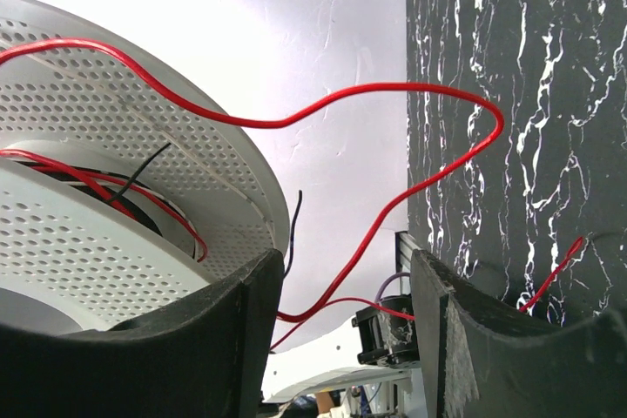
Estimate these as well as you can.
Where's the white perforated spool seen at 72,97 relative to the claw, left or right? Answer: left
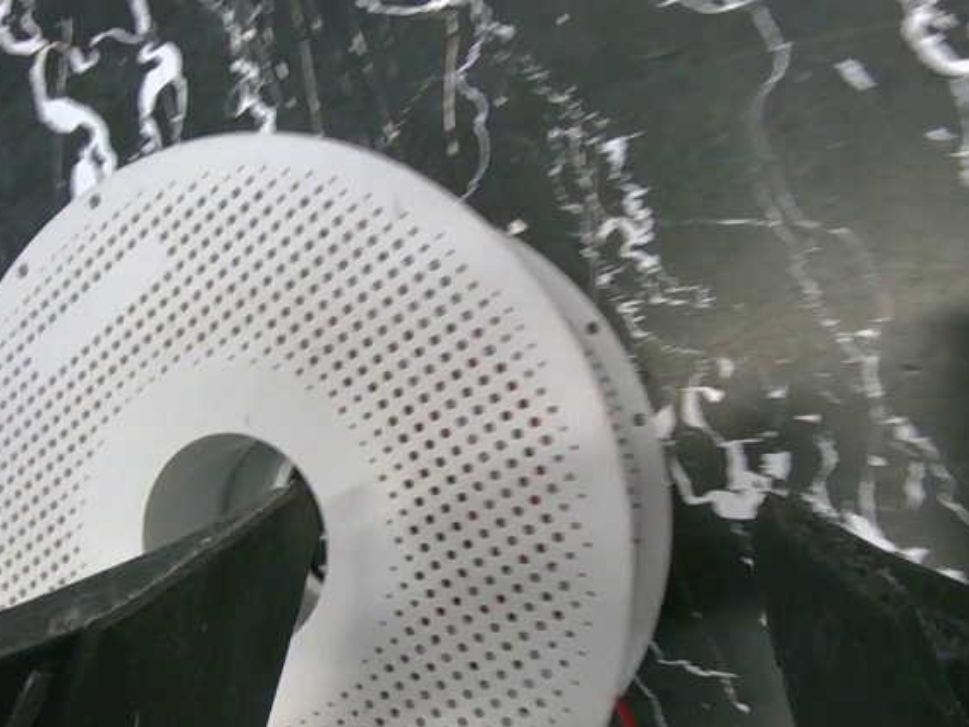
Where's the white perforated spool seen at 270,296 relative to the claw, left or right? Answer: left
